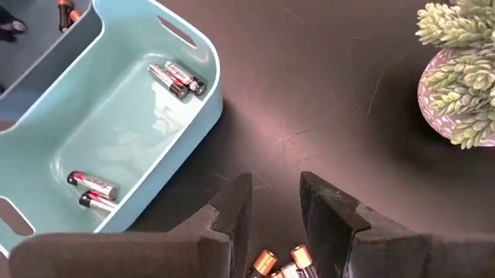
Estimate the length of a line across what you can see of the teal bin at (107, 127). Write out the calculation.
True size ≈ 20.2 cm
Edge pixels: (35, 232), (183, 20)
Size in the image = sqrt((183 - 35)^2 + (232 - 20)^2) = 259 px
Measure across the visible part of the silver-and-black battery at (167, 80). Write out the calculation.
True size ≈ 5.2 cm
Edge pixels: (150, 64), (185, 96)
Size in the image = sqrt((185 - 150)^2 + (96 - 64)^2) = 47 px
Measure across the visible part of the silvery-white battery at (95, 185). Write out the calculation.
True size ≈ 5.3 cm
Edge pixels: (69, 175), (117, 194)
Size in the image = sqrt((117 - 69)^2 + (194 - 175)^2) = 52 px
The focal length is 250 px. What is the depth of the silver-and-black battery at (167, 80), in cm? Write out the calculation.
Distance from the camera = focal length * true size / size in the image = 250 * 5.2 / 47 = 27.7 cm
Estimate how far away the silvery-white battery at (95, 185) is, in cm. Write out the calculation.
Distance from the camera = focal length * true size / size in the image = 250 * 5.3 / 52 = 25.5 cm
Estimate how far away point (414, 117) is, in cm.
24.0
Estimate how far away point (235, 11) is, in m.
0.29
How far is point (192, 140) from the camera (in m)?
0.22
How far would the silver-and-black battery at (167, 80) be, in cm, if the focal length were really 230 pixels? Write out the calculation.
Distance from the camera = focal length * true size / size in the image = 230 * 5.2 / 47 = 25.4 cm
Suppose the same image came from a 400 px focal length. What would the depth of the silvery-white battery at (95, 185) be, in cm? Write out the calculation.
Distance from the camera = focal length * true size / size in the image = 400 * 5.3 / 52 = 40.8 cm
